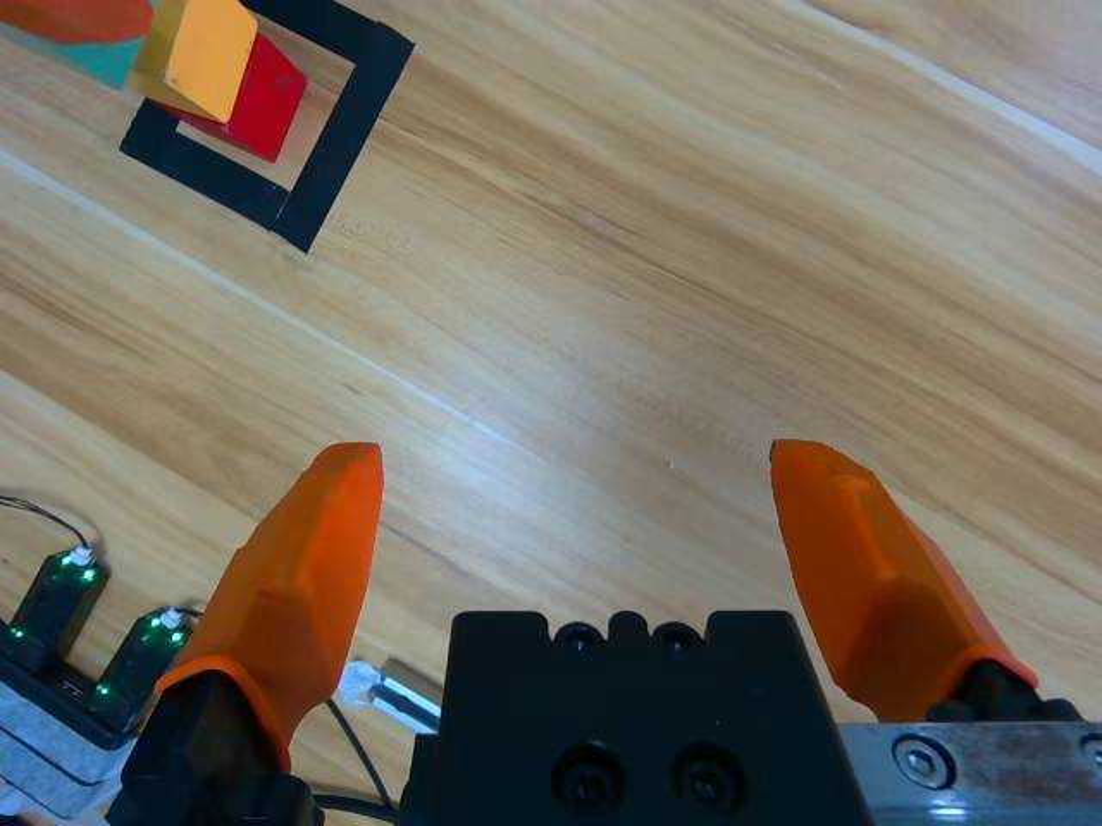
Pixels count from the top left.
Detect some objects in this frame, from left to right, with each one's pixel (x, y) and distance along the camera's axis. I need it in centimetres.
- yellow block: [195, 54], 22.8 cm
- red block: [271, 92], 27.2 cm
- black tape square: [377, 54], 29.2 cm

